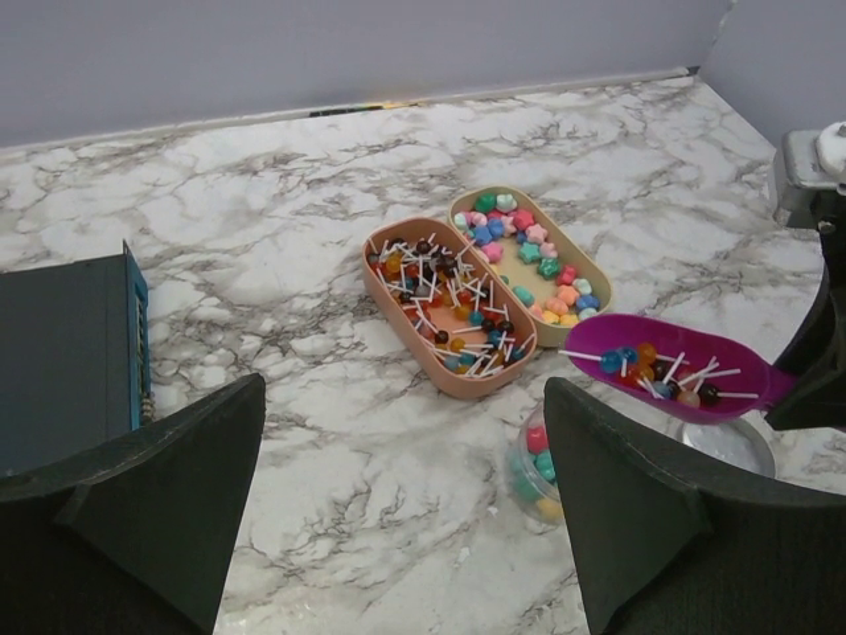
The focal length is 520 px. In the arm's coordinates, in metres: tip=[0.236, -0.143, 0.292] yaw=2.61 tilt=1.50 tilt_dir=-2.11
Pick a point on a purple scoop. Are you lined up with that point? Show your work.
Purple scoop: pixel (610, 331)
Going straight down, the gripper lands at: (374, 576)
Error right in the image ≈ 0.146 m
Error up in the image ≈ 0.126 m
Image right, in the arm's axes = (cos(yaw), sin(yaw)) = (cos(2.61), sin(2.61)) = (-0.862, 0.507)
Image up, in the arm's axes = (-sin(yaw), cos(yaw)) = (-0.507, -0.862)
Move = error right · image right + error up · image up = 0.146 · (-0.862, 0.507) + 0.126 · (-0.507, -0.862) = (-0.190, -0.035) m
New position = tip + move = (0.236, -0.143) + (-0.190, -0.035) = (0.046, -0.178) m
Length of the move = √((-0.190)² + (-0.035)²) = 0.193 m
Lined up (within 0.02 m)? 0.193 ≥ 0.02, so no
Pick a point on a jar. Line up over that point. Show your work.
Jar: pixel (533, 486)
Going straight down, the gripper lands at: (374, 576)
Error right in the image ≈ 0.117 m
Error up in the image ≈ 0.058 m
Image right, in the arm's axes = (cos(yaw), sin(yaw)) = (cos(2.61), sin(2.61)) = (-0.862, 0.507)
Image up, in the arm's axes = (-sin(yaw), cos(yaw)) = (-0.507, -0.862)
Move = error right · image right + error up · image up = 0.117 · (-0.862, 0.507) + 0.058 · (-0.507, -0.862) = (-0.130, 0.009) m
New position = tip + move = (0.236, -0.143) + (-0.130, 0.009) = (0.106, -0.134) m
Length of the move = √((-0.130)² + 0.009²) = 0.130 m
Lined up to begin with (within 0.02 m)? 0.130 ≥ 0.02, so no
